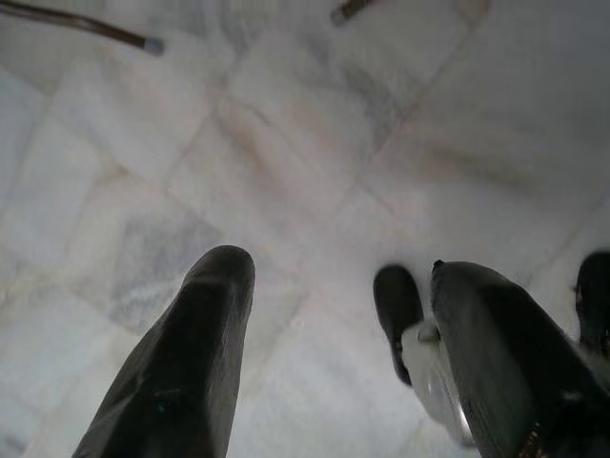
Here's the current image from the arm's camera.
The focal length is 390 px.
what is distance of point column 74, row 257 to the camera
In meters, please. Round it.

0.72

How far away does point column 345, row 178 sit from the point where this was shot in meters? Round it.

0.65

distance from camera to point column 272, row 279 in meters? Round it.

0.67

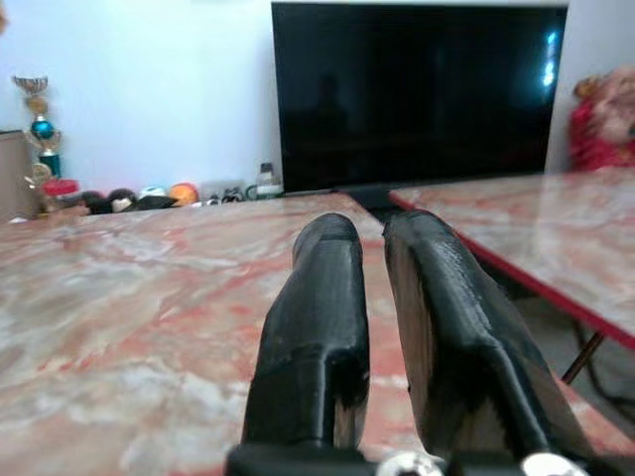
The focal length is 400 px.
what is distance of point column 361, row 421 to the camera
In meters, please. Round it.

0.07

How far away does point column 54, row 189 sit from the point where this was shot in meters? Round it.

1.18

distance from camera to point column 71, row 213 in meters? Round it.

1.26

